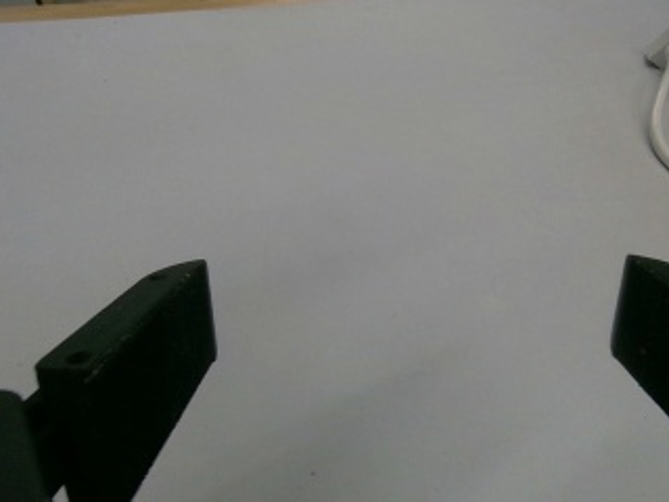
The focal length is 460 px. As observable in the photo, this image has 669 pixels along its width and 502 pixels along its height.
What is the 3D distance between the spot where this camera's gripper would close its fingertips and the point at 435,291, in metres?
0.084

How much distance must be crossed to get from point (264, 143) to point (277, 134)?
0.011 m

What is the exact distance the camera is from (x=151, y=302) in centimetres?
7.6

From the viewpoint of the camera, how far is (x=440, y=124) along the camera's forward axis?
0.285 m

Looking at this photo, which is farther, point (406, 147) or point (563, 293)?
point (406, 147)

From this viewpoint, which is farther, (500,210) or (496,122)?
(496,122)

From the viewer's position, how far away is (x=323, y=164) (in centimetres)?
24.9

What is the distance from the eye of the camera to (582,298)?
0.194 meters

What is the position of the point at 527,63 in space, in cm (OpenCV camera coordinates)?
(15.9, -15.4, 36.1)

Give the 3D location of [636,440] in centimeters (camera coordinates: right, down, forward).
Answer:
(10.6, 6.6, 15.1)

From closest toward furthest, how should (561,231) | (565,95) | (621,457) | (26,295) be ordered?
(621,457), (26,295), (561,231), (565,95)

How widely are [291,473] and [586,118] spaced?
0.300 meters

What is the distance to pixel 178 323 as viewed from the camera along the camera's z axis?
0.081m

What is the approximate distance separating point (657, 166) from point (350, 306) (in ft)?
0.744

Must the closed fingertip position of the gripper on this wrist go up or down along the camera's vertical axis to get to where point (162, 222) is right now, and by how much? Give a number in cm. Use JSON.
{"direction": "up", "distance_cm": 2.0}

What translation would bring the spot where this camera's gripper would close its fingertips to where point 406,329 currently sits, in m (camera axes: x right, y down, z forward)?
(0.011, 0.024, 0.066)

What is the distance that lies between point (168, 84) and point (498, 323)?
9.76 inches

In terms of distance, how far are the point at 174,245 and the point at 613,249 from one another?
20.8cm

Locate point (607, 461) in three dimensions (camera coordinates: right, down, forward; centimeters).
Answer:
(9.2, 7.1, 14.6)

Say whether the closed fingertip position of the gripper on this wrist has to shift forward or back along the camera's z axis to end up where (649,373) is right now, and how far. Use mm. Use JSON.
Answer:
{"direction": "back", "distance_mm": 30}

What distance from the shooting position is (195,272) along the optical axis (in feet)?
0.287

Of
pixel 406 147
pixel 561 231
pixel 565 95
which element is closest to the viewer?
pixel 561 231

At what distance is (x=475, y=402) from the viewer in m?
0.158

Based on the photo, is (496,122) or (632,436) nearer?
(632,436)

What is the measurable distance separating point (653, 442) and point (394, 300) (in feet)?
0.346

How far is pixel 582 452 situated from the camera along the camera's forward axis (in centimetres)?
14.7

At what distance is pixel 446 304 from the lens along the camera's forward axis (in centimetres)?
18.8
